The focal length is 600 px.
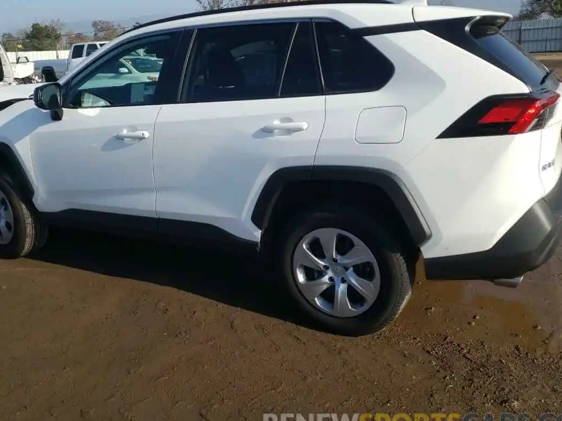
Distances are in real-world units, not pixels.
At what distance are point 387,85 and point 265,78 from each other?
2.58ft

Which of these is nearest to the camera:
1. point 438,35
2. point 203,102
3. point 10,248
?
point 438,35

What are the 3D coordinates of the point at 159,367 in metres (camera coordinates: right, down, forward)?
(-0.68, 0.88, 3.41)

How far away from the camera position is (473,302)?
4095mm

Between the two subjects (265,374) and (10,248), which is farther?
(10,248)

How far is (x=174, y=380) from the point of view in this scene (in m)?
3.29

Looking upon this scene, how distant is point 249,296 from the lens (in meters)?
4.27

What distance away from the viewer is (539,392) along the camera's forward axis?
3.08m

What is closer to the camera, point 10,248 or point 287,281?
point 287,281

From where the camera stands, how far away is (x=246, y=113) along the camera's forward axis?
141 inches

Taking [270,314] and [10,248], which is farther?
[10,248]

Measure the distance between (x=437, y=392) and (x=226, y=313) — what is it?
59.1 inches

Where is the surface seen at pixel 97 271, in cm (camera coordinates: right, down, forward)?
(-146, 48, 480)

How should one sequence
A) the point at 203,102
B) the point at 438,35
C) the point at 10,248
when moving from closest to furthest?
1. the point at 438,35
2. the point at 203,102
3. the point at 10,248

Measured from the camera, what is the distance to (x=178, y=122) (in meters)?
3.82

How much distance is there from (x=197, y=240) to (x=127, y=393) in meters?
1.14

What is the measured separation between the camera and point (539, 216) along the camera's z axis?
3.15 metres

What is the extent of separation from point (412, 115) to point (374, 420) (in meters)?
1.53

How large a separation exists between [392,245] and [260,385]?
3.43 feet

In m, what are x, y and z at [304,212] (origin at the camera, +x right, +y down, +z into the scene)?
(0.14, 0.01, 3.59)

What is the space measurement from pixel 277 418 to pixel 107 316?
1593 mm

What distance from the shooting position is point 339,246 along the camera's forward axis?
357 cm

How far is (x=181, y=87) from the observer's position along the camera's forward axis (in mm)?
3910
